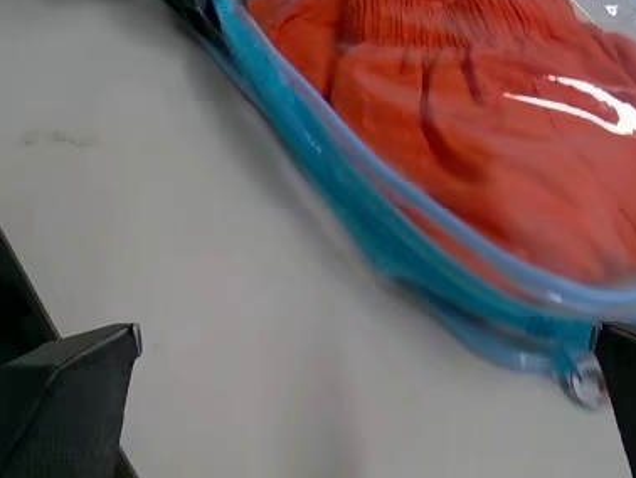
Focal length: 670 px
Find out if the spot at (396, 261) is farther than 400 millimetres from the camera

No

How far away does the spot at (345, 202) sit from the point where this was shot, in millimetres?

229 millimetres

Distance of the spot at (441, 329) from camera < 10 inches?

Yes

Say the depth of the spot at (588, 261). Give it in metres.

0.203 metres

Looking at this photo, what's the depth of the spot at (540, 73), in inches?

10.2 inches

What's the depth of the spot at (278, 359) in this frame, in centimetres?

18.9 centimetres

